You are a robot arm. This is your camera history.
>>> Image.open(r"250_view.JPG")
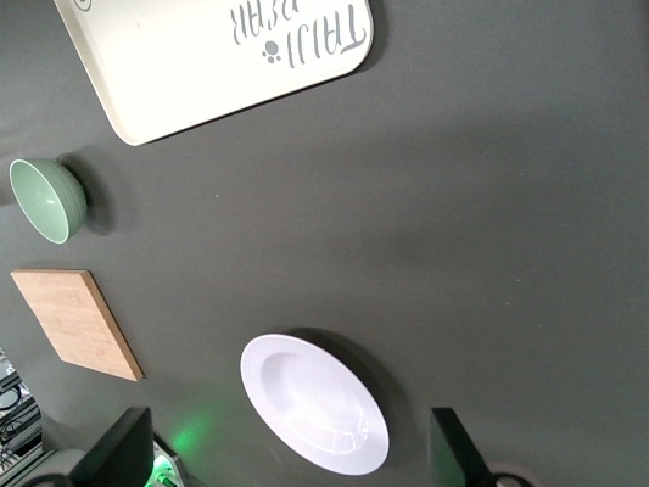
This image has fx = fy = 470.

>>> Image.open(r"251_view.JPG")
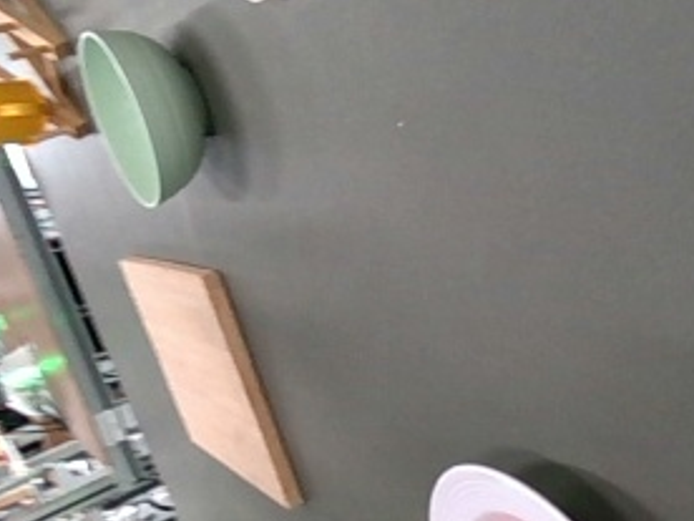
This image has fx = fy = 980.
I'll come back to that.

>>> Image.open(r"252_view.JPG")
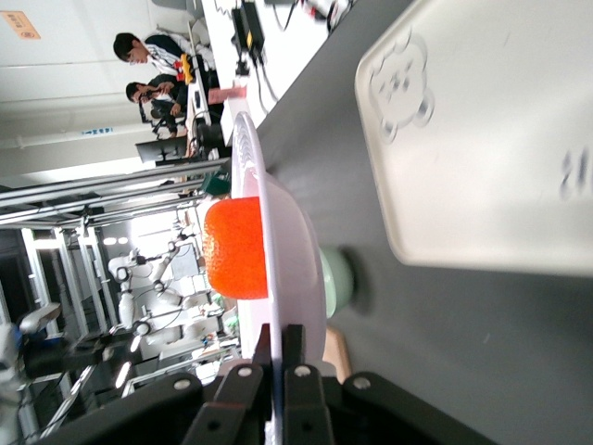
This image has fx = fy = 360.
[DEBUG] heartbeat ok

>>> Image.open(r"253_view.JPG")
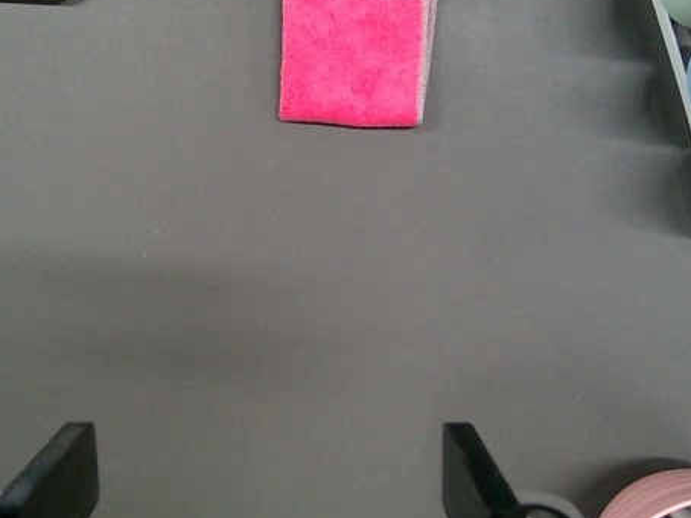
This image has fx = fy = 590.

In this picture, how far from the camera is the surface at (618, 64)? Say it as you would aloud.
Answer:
forty-nine centimetres
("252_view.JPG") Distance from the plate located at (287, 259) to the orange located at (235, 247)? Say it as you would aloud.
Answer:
five centimetres
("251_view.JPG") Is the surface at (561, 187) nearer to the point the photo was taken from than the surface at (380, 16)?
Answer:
yes
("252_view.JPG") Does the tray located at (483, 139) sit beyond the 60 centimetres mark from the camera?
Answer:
no
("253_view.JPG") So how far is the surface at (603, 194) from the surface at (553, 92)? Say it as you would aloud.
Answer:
ten centimetres
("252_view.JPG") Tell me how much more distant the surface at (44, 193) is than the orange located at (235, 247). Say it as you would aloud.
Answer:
eighty-one centimetres
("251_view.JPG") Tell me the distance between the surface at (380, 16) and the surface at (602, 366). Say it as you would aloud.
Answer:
twenty centimetres
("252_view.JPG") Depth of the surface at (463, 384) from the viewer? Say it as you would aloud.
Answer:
forty-two centimetres
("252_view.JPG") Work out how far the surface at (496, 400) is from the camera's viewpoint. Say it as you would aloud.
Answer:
thirty-eight centimetres
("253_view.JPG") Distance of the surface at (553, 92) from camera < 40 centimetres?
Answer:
no
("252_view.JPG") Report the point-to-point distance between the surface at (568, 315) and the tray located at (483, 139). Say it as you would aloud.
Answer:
sixteen centimetres
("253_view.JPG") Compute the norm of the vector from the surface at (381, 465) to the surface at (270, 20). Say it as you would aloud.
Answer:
forty-two centimetres
